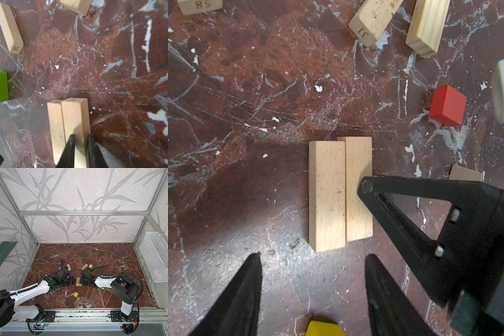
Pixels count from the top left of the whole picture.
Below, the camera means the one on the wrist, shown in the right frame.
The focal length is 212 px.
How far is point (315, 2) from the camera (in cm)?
16.8
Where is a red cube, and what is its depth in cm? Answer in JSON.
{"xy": [447, 106], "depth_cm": 20.7}
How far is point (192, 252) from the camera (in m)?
0.13
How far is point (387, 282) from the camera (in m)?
0.07
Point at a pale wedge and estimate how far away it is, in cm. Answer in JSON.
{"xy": [427, 18], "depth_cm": 19.8}
